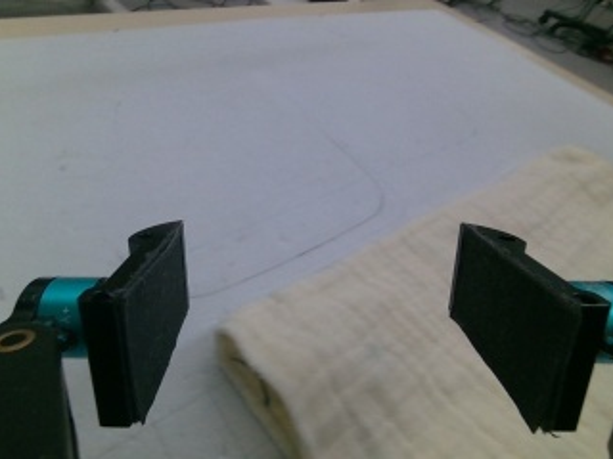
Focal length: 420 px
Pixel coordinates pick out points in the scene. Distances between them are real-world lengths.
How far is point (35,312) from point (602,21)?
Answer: about 415 centimeters
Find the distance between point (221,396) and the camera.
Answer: about 14 centimeters
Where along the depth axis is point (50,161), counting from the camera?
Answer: about 19 centimeters
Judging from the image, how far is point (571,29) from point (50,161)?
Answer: about 380 centimeters
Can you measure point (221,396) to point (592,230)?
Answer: about 24 centimeters
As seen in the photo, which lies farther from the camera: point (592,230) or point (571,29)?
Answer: point (571,29)
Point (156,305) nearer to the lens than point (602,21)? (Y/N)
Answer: Y
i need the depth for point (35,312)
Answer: about 7 centimeters
